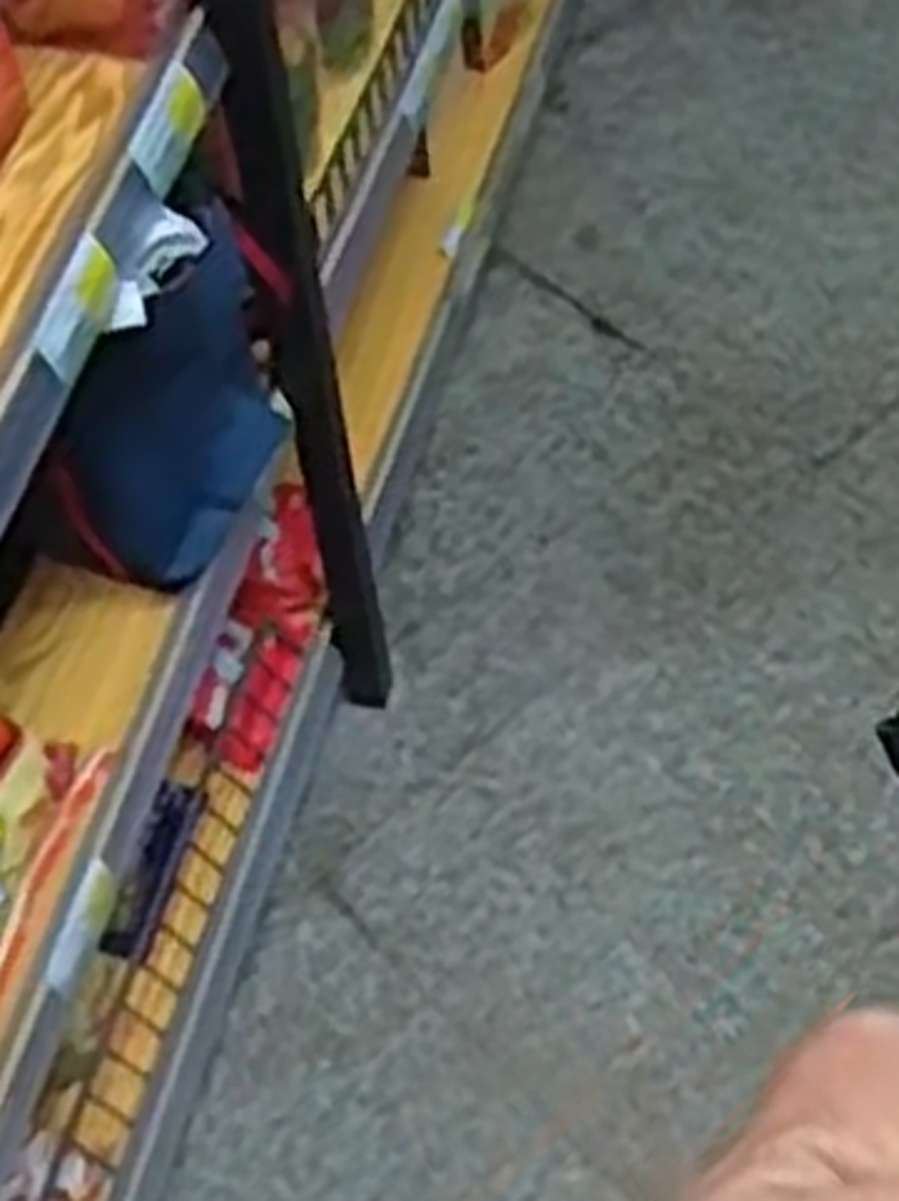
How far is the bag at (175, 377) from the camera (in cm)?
111.8
